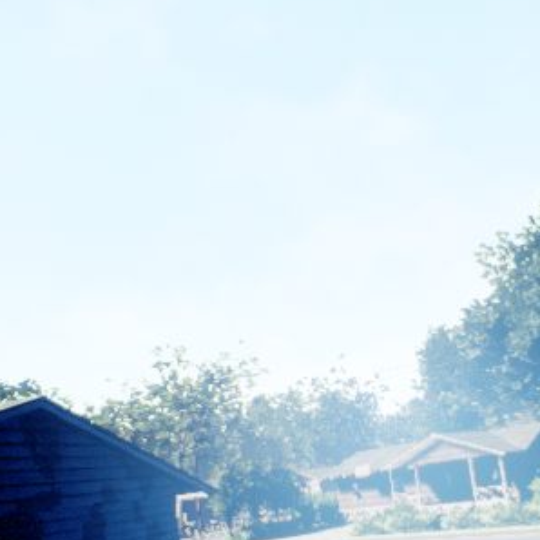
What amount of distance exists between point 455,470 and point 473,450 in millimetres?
6831

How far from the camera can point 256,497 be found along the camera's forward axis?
48814 mm

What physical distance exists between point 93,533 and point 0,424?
329 cm

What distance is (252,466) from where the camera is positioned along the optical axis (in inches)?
1981

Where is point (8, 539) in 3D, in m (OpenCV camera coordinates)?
(-4.90, 5.15, 11.20)

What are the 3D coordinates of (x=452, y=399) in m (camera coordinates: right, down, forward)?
(20.24, 14.43, 60.89)

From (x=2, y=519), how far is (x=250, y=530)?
38.7 meters

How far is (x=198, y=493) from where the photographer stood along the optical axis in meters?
16.9

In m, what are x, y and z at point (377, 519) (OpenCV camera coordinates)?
(7.33, 17.22, 37.13)

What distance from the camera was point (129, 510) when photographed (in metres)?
14.2

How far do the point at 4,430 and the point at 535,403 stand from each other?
94.0 feet

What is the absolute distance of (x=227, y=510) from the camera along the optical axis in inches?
1874

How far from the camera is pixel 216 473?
48.6m

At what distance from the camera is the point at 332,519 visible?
54.7 metres

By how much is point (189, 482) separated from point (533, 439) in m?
37.9

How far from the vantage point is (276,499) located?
4950cm

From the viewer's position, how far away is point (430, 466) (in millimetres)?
48775
